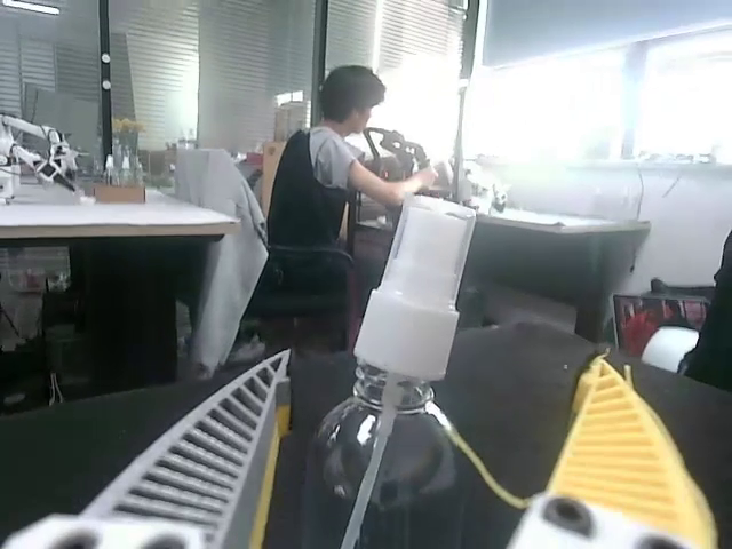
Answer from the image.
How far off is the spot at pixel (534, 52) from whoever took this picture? Roughly 258.5 centimetres
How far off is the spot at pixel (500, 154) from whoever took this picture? Roughly 270.9 centimetres
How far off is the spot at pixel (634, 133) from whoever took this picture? Roughly 215.3 centimetres
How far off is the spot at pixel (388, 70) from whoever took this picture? Roughly 286.8 centimetres
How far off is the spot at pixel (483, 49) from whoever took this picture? Roughly 286.9 centimetres
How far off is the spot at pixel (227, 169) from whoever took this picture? Roughly 132.1 centimetres
